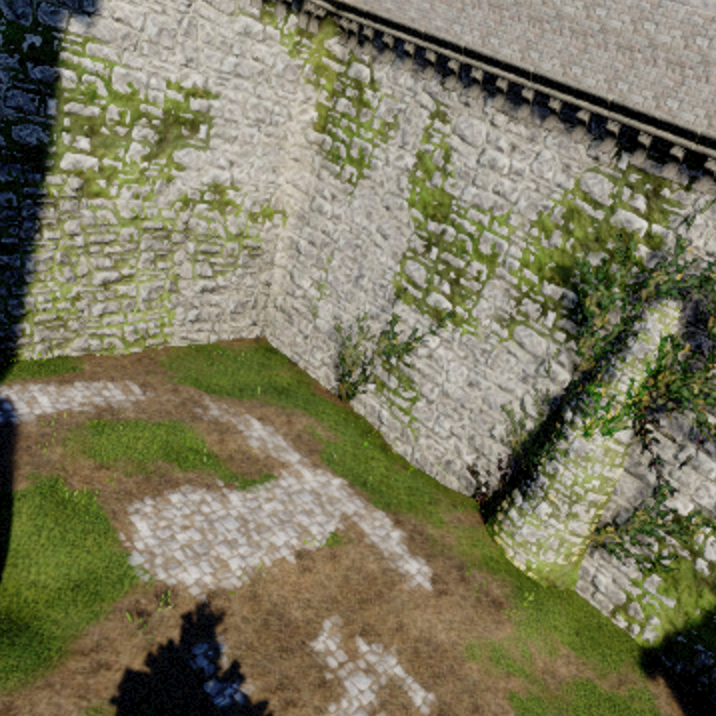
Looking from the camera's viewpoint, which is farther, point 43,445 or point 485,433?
point 485,433

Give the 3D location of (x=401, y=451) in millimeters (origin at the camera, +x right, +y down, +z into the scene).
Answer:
(1770, 3649, 24403)

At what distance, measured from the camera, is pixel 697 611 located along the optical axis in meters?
17.2

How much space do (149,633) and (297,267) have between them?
16414mm

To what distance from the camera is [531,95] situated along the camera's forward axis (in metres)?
19.2

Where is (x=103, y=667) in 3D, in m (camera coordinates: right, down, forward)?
(-5.10, 6.34, 13.33)

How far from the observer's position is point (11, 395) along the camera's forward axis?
19.6m

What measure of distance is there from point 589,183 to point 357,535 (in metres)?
12.5

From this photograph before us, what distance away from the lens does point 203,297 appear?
84.5 ft

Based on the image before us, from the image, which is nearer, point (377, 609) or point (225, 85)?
point (377, 609)

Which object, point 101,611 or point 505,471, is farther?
point 505,471

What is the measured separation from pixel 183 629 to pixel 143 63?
16.4 meters

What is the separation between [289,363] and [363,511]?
9380 millimetres

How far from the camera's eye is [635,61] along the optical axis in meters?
16.9

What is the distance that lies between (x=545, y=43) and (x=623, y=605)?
17057 millimetres

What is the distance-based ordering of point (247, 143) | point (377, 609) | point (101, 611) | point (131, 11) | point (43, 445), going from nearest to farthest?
point (101, 611) → point (377, 609) → point (43, 445) → point (131, 11) → point (247, 143)

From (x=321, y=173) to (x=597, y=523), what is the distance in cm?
1662

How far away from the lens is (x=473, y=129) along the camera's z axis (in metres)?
21.1

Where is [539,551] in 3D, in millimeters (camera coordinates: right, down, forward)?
(5788, 6151, 19316)

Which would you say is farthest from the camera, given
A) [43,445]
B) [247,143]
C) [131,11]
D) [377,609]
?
[247,143]

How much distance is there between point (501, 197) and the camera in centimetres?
2058

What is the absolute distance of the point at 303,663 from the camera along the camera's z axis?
15.0 metres

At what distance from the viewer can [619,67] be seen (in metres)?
17.3
